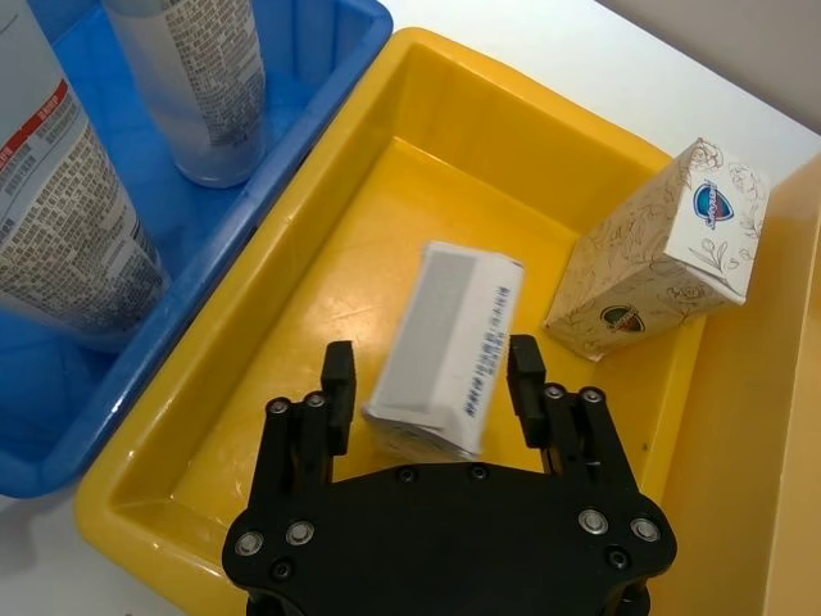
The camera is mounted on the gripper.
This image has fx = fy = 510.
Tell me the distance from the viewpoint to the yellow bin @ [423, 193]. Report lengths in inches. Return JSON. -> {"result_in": 11}
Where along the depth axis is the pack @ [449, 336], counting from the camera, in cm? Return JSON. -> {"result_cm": 16}
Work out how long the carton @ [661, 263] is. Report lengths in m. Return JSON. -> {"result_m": 0.11}
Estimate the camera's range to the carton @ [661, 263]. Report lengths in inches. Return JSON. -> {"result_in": 7}
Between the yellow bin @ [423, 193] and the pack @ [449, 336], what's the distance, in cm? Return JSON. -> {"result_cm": 13}
